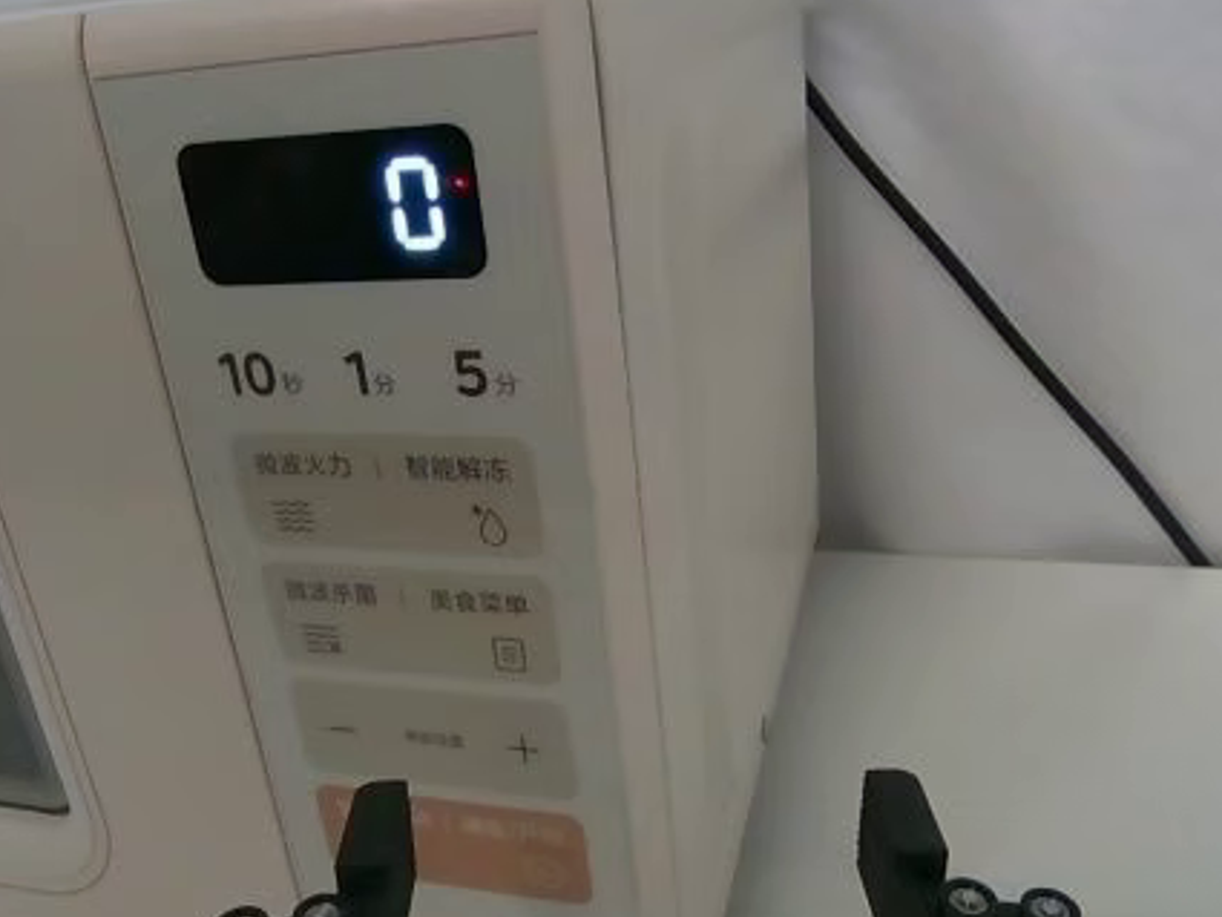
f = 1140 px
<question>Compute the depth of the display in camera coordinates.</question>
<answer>18.2 centimeters from the camera.</answer>
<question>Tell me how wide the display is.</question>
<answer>The display: about 2.4 centimeters.</answer>
